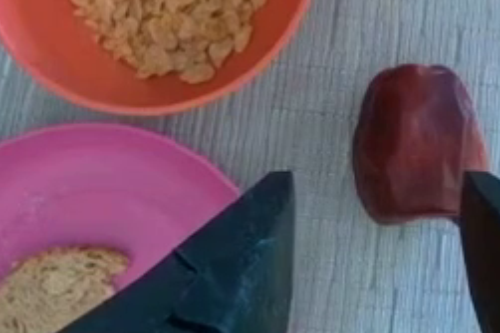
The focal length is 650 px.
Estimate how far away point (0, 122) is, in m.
0.344
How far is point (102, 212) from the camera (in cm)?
33.1
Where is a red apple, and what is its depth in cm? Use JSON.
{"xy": [409, 140], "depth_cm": 29.5}
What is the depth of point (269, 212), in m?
0.088
